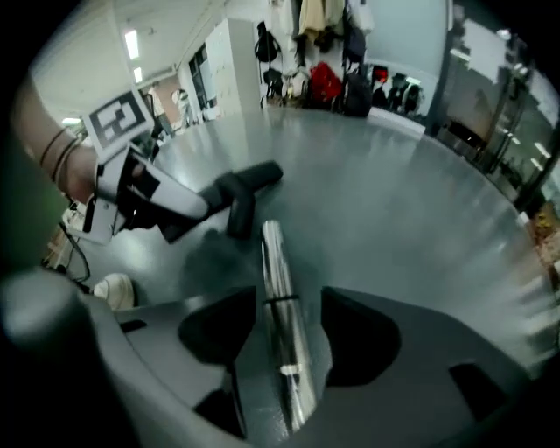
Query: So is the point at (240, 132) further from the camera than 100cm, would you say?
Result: no
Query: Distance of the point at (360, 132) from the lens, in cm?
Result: Roughly 61.6cm from the viewpoint.
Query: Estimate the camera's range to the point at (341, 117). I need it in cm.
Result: Estimated at 89.5cm.
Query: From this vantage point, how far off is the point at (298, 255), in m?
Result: About 0.193m.
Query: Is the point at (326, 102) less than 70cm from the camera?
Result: no
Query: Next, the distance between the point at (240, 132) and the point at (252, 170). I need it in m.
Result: About 0.612m.
